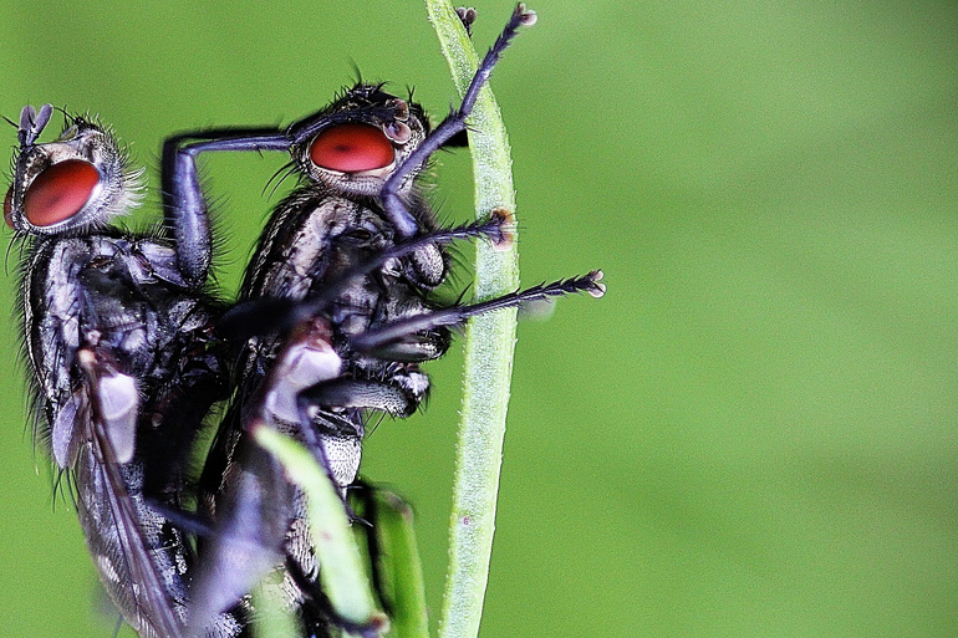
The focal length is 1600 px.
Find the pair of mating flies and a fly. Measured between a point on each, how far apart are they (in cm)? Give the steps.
Pair of mating flies: at (237, 356), depth ≈ 3.1 cm
Fly: at (325, 331), depth ≈ 3.0 cm
Difference across the image ≈ 0.2 cm
Depth difference = 3.1 − 3.0 = 0.1 cm
Total distance = √(difference across the image² + depth difference²) = √(0.2² + 0.1²) = 0.2 cm
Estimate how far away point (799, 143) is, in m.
0.040
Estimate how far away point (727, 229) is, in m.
0.040
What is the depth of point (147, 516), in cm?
3.0
